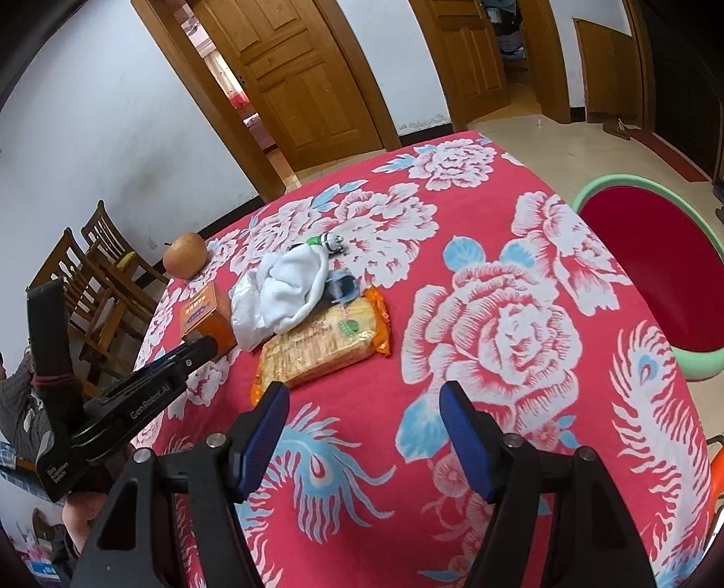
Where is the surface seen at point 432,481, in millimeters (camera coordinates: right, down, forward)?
(35, 83, 118)

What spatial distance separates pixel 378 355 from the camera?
0.17 metres

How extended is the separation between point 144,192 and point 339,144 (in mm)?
1514

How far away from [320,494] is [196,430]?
0.13 m

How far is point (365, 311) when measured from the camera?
0.17 meters

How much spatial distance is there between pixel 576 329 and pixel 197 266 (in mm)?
431

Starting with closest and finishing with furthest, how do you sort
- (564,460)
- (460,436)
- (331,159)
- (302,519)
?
(564,460), (460,436), (302,519), (331,159)

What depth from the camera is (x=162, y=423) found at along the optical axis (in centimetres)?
21.1

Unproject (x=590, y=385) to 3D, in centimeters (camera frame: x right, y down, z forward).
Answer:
(12.3, 3.8, 10.9)

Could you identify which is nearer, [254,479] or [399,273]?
[254,479]

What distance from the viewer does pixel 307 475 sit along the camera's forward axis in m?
0.14

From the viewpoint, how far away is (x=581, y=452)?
0.06 m

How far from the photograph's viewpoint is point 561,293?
0.474ft

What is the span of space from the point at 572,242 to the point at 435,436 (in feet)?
0.56

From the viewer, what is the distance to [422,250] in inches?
8.30

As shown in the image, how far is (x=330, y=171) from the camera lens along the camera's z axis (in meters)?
1.74

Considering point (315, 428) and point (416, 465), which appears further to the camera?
point (315, 428)
